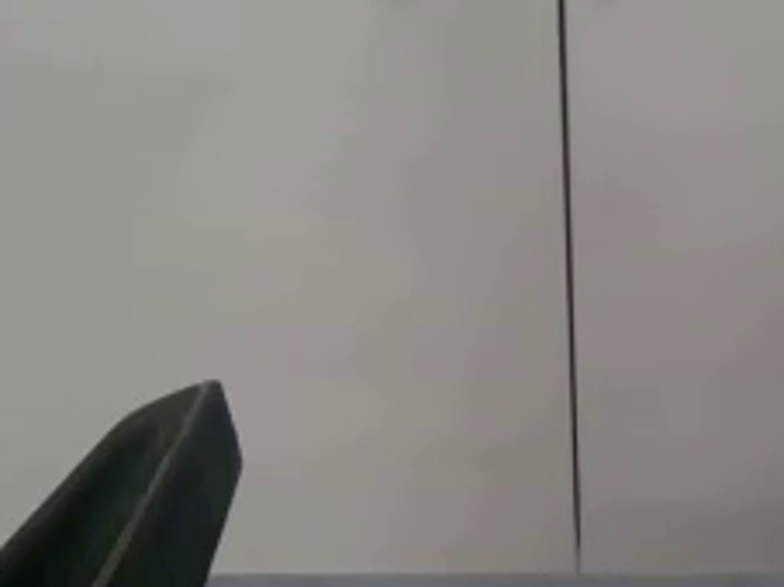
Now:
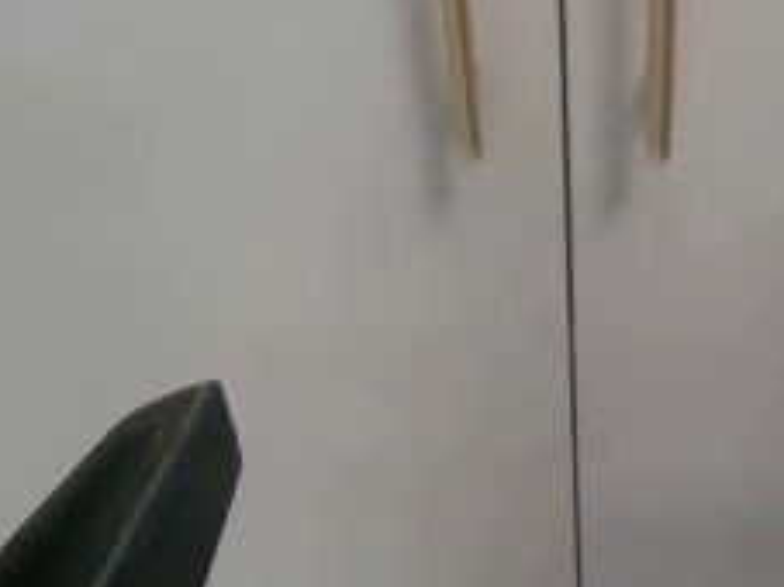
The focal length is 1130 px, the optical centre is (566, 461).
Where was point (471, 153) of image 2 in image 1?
out of view
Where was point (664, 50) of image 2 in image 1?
out of view
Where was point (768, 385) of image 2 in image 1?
out of view
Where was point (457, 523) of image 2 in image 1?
[435, 395]
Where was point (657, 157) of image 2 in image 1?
out of view
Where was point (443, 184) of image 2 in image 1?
out of view
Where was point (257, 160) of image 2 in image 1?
out of view
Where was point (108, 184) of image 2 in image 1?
out of view
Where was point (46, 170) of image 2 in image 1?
out of view
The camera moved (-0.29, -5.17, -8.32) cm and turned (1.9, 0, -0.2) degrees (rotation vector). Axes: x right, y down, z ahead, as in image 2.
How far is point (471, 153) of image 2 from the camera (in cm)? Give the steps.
Match in image 1: out of view, so can't triangulate
Depth ≈ 46.8 cm
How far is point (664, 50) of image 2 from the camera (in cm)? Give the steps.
Match in image 1: out of view, so can't triangulate
Depth ≈ 43.6 cm
